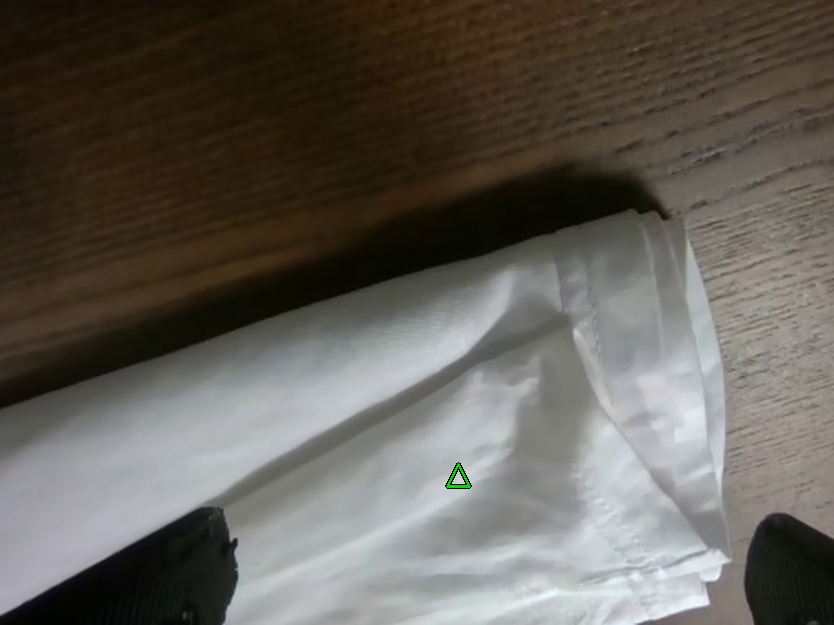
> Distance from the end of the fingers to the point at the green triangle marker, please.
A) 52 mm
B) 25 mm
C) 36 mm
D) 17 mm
A)
